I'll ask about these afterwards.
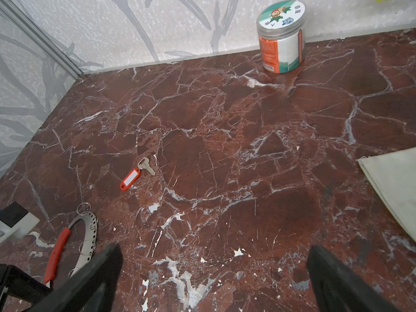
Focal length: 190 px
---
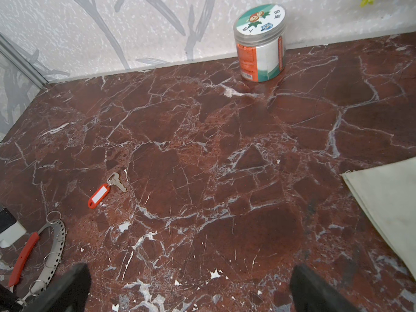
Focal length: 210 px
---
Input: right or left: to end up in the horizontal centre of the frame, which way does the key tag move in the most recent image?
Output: right
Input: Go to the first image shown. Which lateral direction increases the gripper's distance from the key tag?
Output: right
